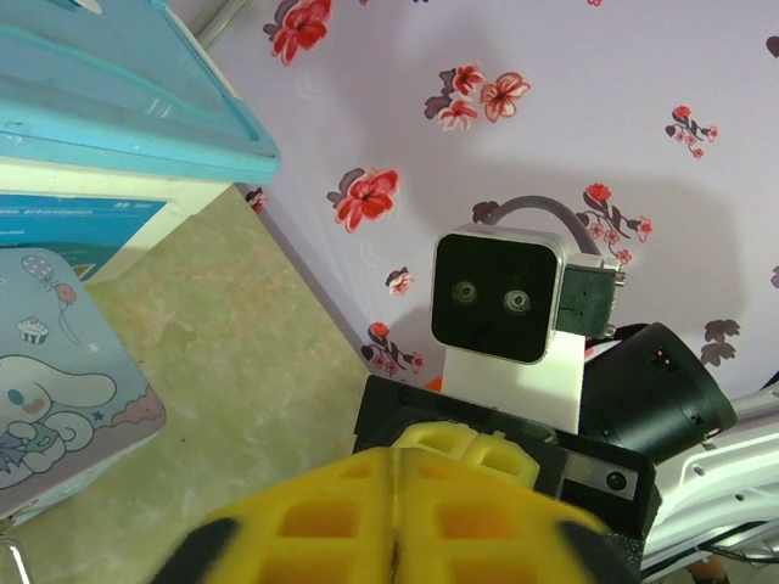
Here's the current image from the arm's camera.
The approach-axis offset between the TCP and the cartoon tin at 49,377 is 112 mm.
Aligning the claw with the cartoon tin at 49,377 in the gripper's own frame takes 172 mm to the left and 80 mm down.
